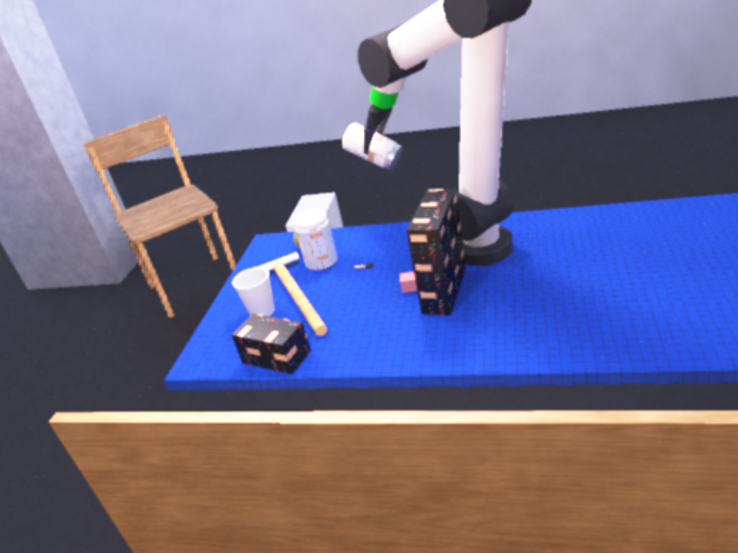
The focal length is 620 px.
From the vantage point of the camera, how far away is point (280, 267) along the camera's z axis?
4.867 ft

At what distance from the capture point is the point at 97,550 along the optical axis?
197.6cm

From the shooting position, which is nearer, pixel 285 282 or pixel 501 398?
pixel 285 282

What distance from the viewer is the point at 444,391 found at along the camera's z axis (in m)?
2.290

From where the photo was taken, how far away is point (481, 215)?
1306 mm

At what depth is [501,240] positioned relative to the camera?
1.379 metres

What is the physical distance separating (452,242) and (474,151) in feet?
0.610

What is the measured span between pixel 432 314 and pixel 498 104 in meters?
0.428

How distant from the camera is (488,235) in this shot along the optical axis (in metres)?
1.361

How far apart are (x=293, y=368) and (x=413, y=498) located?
14.98 inches

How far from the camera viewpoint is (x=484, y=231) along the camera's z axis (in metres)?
1.338

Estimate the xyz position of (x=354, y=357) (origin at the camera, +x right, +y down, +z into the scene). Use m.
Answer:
(-0.027, 0.156, 1.190)

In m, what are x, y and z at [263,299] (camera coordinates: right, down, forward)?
(-0.228, 0.049, 1.333)

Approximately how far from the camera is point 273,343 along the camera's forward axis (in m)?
1.152

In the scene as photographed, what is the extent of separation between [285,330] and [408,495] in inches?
16.36

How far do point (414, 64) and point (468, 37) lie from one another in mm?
232

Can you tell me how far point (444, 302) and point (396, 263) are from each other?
0.250 meters

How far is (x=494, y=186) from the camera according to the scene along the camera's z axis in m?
1.299

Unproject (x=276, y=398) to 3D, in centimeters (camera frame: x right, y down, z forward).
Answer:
(-36.4, 48.2, 242.7)
